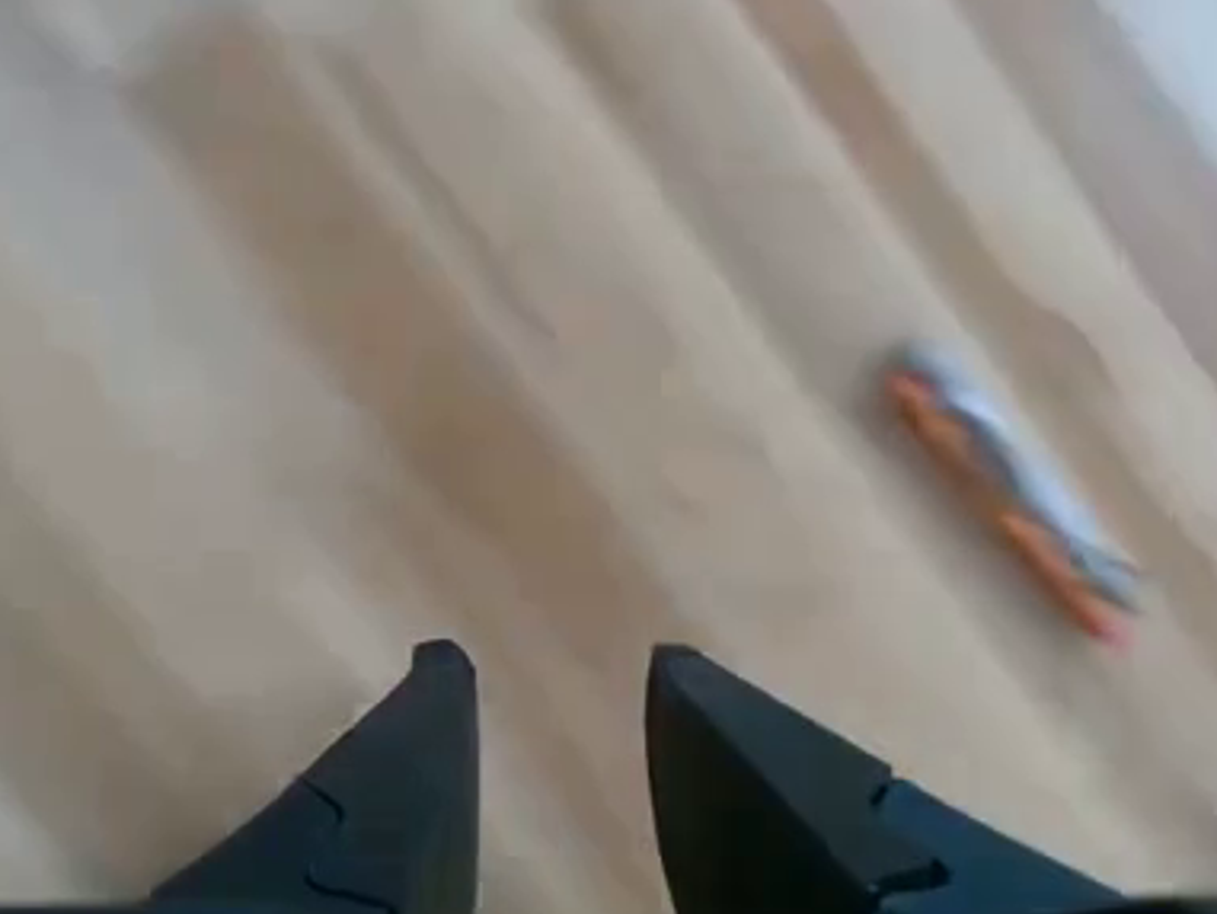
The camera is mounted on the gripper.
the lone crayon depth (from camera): 26.9 cm
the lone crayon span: 9.6 cm
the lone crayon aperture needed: 2.4 cm
